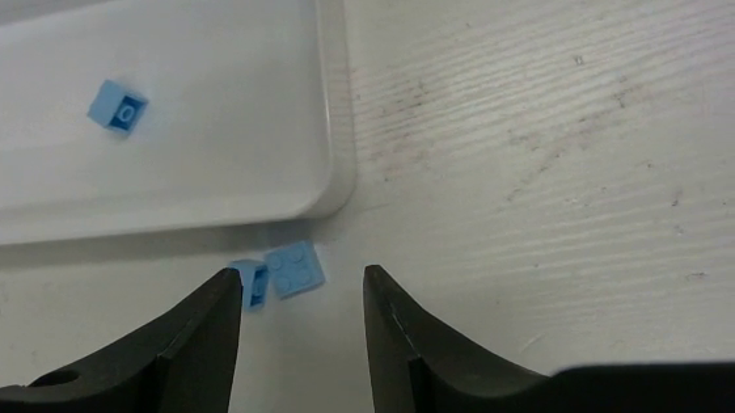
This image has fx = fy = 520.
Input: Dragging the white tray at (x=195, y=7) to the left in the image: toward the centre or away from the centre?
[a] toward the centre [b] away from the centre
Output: b
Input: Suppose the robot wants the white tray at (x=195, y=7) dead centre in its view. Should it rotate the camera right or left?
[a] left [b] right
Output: a
